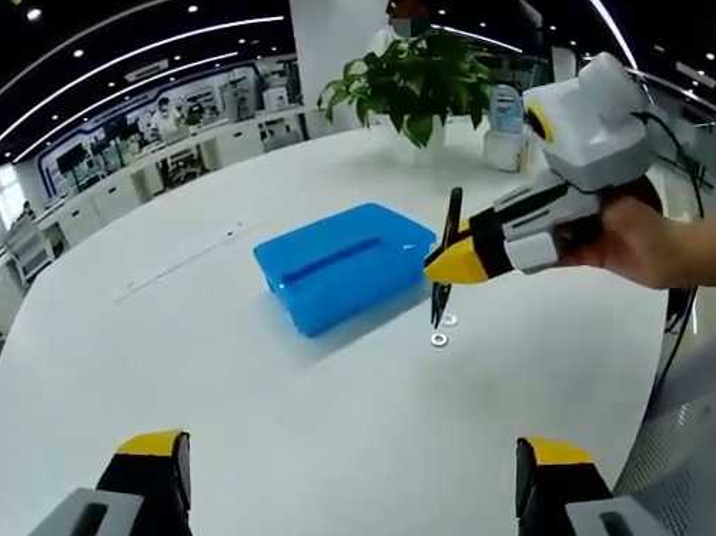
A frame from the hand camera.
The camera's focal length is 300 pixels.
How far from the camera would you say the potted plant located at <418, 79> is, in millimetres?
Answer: 466 mm
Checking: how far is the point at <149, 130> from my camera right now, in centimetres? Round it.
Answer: 343 cm
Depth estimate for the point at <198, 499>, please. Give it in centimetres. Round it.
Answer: 15 cm
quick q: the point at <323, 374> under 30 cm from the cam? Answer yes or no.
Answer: yes
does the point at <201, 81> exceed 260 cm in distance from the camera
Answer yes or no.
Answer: yes
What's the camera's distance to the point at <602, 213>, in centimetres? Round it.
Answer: 13 cm
